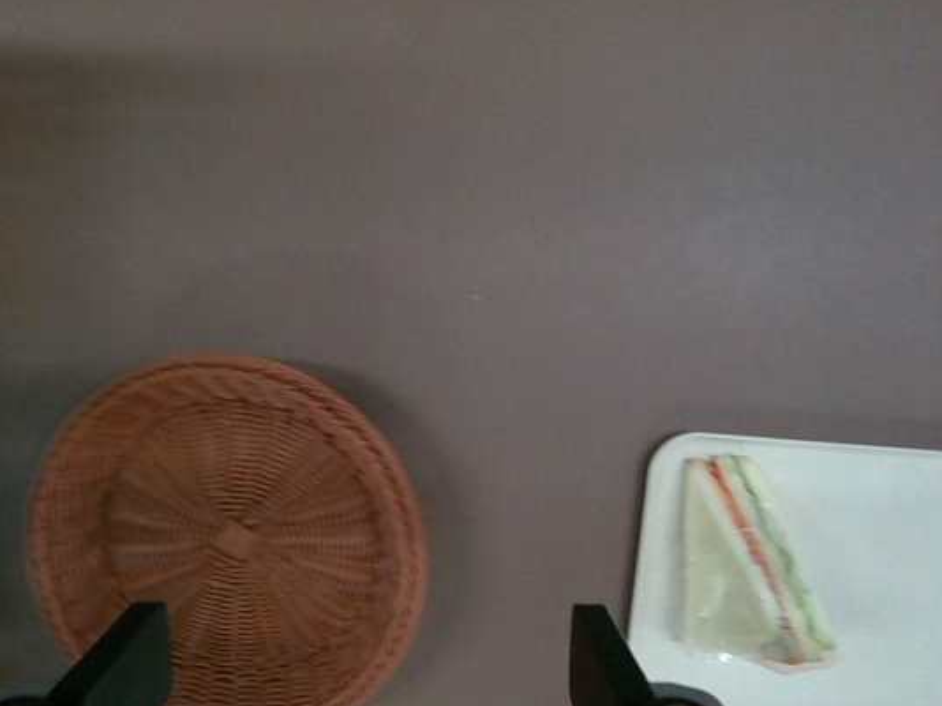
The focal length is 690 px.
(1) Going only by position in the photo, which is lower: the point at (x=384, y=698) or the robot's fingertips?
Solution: the point at (x=384, y=698)
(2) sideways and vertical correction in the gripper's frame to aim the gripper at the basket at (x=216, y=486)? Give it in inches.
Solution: 5.8 inches to the left, 3.1 inches down
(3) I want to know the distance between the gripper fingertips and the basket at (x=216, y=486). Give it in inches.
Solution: approx. 15.5 inches
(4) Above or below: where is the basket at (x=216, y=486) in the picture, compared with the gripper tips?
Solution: above
